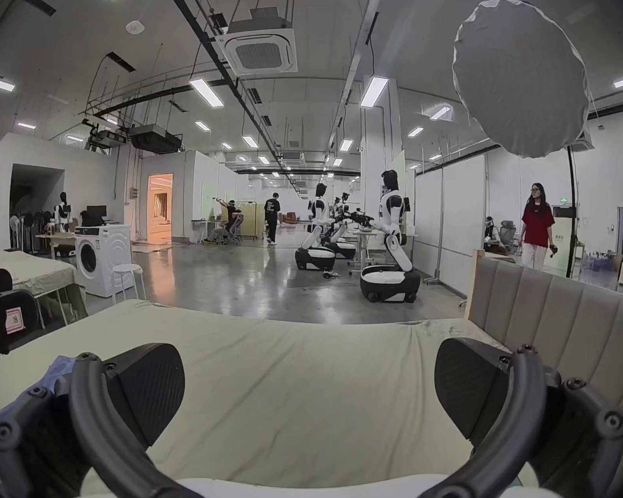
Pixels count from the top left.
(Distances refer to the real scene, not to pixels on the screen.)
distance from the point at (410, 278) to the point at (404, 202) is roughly 0.87 m
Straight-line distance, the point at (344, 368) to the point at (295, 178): 7.97 m.
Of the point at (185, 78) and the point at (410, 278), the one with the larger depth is the point at (185, 78).
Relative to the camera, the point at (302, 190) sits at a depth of 8.08 m.
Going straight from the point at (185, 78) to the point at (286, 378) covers 7.29 m.
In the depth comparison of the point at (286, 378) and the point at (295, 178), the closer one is the point at (286, 378).
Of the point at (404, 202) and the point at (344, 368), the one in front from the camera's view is the point at (344, 368).
